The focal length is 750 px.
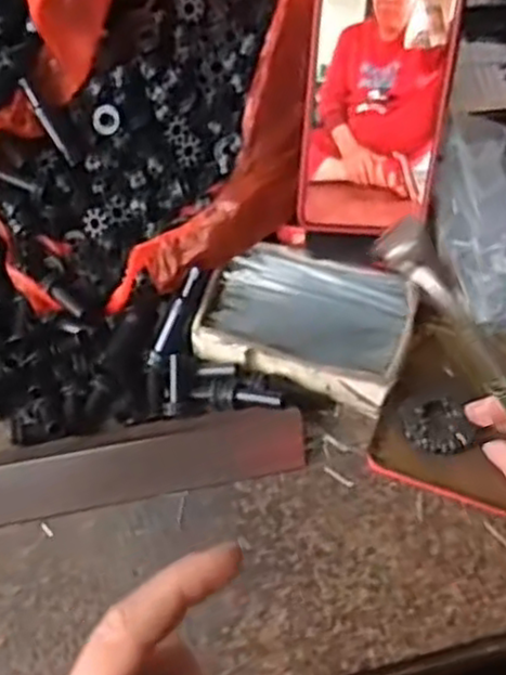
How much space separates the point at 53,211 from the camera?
0.509 m

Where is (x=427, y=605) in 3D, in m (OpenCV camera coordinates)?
(0.094, 0.147, 0.410)

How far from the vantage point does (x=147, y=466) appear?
44.4 centimetres

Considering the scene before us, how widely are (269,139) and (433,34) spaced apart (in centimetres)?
10.6

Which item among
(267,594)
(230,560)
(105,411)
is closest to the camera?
(230,560)

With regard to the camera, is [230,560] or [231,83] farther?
[231,83]

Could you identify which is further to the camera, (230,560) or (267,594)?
(267,594)

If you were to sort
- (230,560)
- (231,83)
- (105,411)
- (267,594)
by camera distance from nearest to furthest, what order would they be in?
(230,560) → (267,594) → (105,411) → (231,83)

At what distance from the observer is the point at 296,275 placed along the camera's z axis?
49.5 cm

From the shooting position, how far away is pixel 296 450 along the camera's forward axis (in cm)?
45.6

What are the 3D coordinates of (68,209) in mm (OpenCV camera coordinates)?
(-126, -85, 511)

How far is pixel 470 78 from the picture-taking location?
0.669m

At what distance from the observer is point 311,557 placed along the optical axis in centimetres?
42.2

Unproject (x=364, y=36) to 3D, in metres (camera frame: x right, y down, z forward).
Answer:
(0.059, -0.164, 0.440)

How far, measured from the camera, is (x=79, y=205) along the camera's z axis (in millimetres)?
513

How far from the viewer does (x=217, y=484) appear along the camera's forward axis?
0.445 meters

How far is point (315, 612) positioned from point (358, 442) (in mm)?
110

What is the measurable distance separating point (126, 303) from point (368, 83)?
19.6 centimetres

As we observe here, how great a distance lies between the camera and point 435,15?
43.4cm

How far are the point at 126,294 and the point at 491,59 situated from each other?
39.0cm

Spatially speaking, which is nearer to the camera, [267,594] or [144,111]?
[267,594]

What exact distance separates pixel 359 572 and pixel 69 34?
1.259 feet

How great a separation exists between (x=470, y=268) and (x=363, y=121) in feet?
0.370
